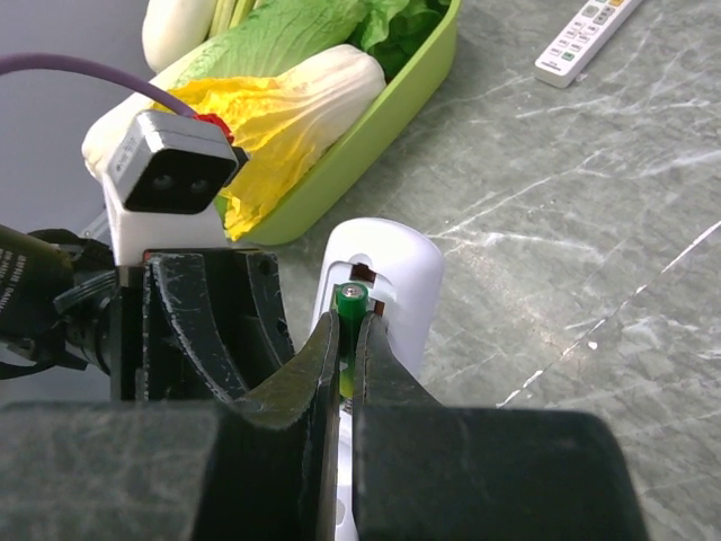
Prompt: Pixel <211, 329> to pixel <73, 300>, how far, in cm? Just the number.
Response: 9

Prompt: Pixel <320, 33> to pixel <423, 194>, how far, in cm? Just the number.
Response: 18

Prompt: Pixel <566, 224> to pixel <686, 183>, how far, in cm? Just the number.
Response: 9

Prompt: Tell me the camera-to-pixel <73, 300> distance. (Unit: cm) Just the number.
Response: 23

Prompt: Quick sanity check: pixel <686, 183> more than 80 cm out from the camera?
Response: nope

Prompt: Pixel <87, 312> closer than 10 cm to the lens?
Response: nope

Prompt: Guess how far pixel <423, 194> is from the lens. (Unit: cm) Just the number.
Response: 44

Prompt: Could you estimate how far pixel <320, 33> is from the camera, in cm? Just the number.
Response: 41

